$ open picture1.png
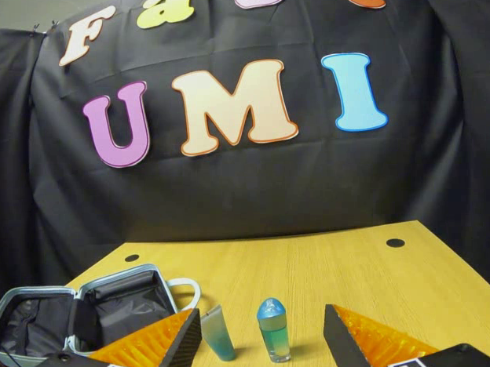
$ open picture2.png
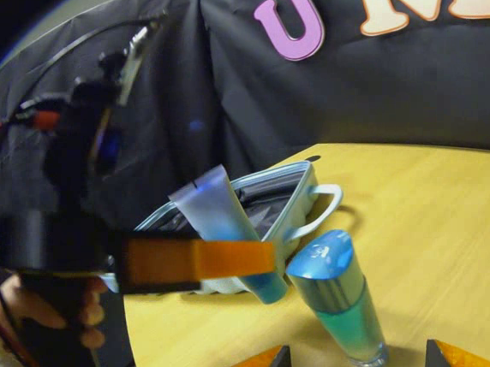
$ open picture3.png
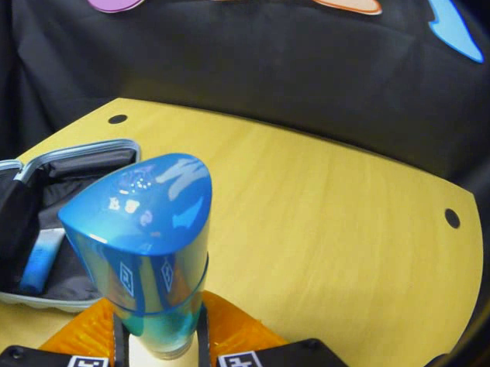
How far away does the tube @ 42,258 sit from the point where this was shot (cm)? It's roughly 24.6 centimeters from the lens.
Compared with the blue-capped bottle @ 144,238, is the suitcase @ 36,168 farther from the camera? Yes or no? Yes
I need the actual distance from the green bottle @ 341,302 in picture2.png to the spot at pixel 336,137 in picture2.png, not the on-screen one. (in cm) Approximately 77.9 centimeters.
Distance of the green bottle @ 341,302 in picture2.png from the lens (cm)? 13.1 centimeters, roughly.
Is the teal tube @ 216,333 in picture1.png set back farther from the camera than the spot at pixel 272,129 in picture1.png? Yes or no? No
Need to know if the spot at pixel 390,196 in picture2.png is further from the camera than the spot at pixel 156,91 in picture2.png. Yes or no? No
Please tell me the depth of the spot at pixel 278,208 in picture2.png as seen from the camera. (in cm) I'd estimate 53.2 centimeters.
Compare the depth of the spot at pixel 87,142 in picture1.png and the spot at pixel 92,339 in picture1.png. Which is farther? Probably the spot at pixel 87,142 in picture1.png.
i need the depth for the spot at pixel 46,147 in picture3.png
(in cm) It's 49.8 centimeters away.
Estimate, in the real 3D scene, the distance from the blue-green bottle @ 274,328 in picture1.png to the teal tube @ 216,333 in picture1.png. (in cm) 8.8 centimeters or so.
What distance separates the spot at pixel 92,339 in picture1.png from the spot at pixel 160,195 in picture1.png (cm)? Roughly 59.8 centimeters.
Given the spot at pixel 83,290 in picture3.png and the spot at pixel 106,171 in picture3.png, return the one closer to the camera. Looks like the spot at pixel 83,290 in picture3.png.
